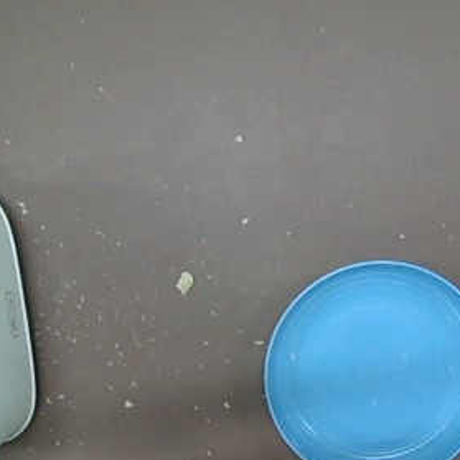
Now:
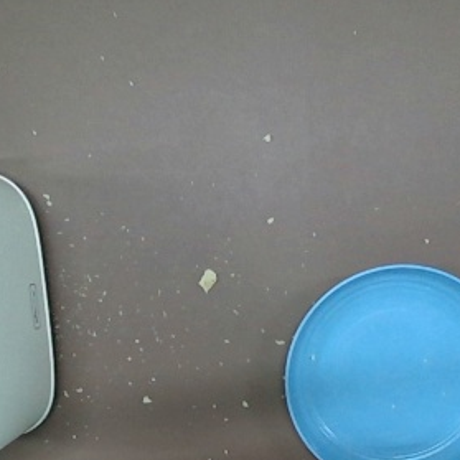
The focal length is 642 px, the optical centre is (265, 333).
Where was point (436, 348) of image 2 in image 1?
[415, 343]
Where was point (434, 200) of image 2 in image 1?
[408, 195]
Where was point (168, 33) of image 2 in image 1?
[137, 38]
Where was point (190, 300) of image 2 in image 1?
[168, 303]
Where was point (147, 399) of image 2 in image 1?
[129, 403]
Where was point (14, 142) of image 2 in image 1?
out of view
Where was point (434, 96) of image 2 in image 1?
[404, 91]
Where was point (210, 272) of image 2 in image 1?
[186, 275]
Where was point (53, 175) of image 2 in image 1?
[27, 183]
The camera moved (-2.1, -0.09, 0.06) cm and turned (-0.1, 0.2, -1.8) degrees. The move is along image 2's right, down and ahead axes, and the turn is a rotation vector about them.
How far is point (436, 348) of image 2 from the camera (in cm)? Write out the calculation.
In image 1: (415, 343)
Lens distortion: small
Corrected for the turn = (415, 343) rotated by (0.1, -0.2, 1.8) degrees = (412, 347)
Shift in x = 412 - 436 = -24 px
Pixels from centre = 412 - 265 = 147 px
Depth = (focal length * move right - pixels from centre * move ahead) / shift = (642 * (-2.1) - 147 * 0.06) / (-24) = (-1348.2 - 8.82) / (-24) = -1357.02 / (-24) = 56.5 cm
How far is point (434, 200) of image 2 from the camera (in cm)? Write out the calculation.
In image 1: (408, 195)
Lens distortion: small
Corrected for the turn = (408, 195) rotated by (0.1, -0.2, 1.8) degrees = (410, 198)
Shift in x = 410 - 434 = -24 px
Pixels from centre = 410 - 265 = 145 px
Depth = (focal length * move right - pixels from centre * move ahead) / shift = (642 * (-2.1) - 145 * 0.06) / (-24) = (-1348.2 - 8.7) / (-24) = -1356.9 / (-24) = 56.5 cm
